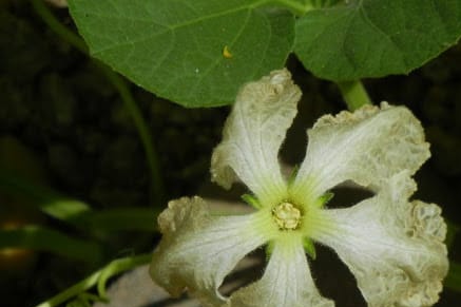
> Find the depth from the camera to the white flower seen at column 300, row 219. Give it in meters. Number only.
0.447
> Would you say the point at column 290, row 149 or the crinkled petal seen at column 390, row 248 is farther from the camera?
point at column 290, row 149
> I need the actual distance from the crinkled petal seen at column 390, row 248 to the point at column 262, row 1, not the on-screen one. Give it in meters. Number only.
0.103
